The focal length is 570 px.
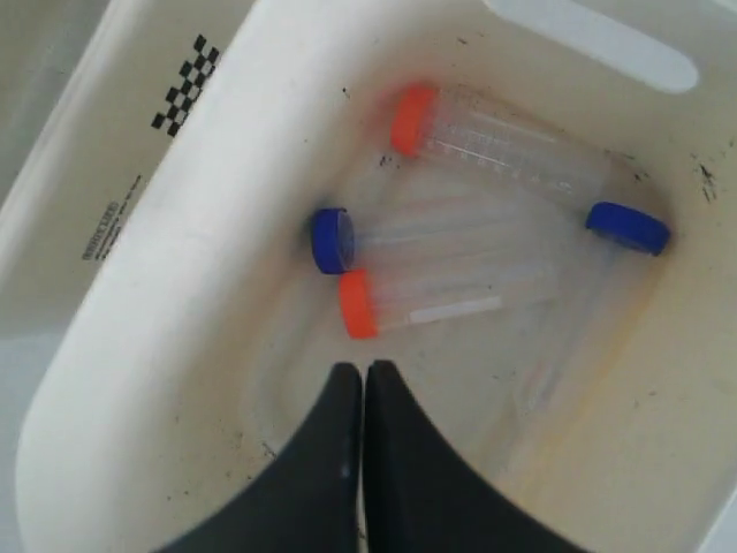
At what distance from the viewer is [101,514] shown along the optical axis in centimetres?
19.9

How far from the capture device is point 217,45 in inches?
10.14

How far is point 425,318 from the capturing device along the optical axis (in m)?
0.30

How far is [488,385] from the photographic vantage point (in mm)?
289

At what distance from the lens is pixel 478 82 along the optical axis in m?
0.27

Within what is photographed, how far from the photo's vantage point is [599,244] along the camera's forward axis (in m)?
0.28

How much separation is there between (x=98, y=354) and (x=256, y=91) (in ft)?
0.34

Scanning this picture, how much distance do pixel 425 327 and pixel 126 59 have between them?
18.6 cm

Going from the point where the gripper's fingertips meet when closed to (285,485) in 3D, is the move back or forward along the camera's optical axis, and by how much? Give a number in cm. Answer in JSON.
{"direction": "back", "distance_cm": 4.7}

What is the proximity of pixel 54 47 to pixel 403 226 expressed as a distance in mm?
254

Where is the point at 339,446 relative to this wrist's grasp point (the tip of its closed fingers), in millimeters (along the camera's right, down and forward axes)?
(-4, -4, -37)

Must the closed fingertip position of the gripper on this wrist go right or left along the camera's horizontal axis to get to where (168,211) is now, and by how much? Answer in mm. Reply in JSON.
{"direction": "left", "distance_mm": 66}

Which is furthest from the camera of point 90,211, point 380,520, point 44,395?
point 90,211

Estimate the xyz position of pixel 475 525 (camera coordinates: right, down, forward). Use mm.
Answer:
(12, 30, 64)

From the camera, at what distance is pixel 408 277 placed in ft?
1.00

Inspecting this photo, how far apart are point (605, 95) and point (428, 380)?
160 millimetres

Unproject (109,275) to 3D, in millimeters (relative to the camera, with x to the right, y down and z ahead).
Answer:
(-82, 7, 181)

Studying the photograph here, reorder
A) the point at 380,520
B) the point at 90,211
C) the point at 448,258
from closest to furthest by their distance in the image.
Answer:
the point at 380,520 < the point at 90,211 < the point at 448,258

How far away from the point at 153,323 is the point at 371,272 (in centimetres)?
13.4

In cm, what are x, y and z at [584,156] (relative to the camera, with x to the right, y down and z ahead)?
(10.8, -4.8, 28.3)

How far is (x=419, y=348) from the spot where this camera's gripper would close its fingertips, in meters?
0.18

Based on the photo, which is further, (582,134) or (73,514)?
(582,134)

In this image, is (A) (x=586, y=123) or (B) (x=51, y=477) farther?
(A) (x=586, y=123)

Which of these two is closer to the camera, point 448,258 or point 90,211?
point 90,211

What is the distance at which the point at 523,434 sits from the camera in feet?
0.93

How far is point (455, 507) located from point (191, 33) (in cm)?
22.4

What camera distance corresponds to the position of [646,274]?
272 millimetres
